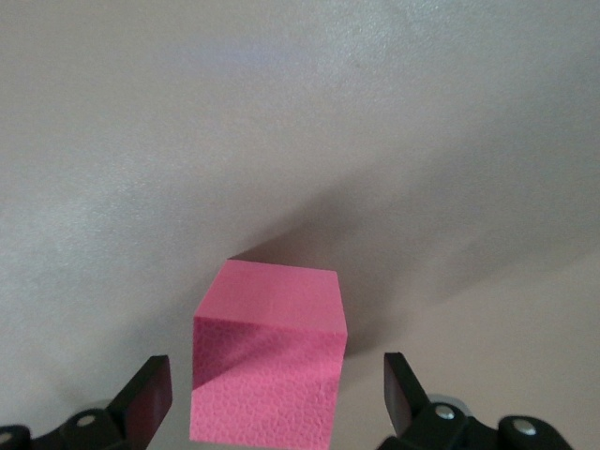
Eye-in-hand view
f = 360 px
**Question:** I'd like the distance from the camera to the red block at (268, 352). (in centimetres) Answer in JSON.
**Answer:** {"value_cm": 13.9}

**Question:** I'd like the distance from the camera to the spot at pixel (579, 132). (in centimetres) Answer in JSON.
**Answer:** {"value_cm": 17.3}

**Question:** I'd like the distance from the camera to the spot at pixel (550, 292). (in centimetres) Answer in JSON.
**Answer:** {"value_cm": 19.6}

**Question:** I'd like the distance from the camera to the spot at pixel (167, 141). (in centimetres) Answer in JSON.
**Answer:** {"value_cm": 17.6}

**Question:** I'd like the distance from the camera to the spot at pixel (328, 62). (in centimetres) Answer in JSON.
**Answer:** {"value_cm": 16.6}

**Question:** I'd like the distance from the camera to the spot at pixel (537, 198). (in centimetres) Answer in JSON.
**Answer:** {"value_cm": 18.2}

